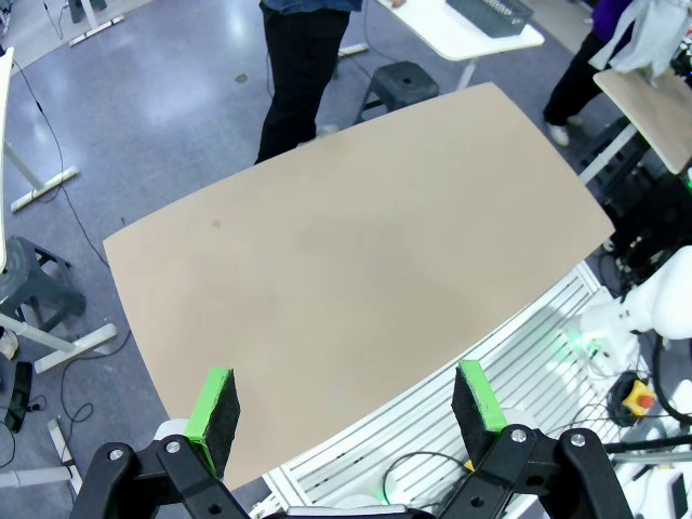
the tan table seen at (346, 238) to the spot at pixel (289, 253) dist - 12.6 cm
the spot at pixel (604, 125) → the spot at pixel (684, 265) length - 255.7 cm
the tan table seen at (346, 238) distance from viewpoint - 83.7 cm
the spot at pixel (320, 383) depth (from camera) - 71.6 cm
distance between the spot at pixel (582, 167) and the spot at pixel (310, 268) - 225.4 cm
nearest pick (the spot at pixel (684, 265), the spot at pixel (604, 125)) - the spot at pixel (684, 265)
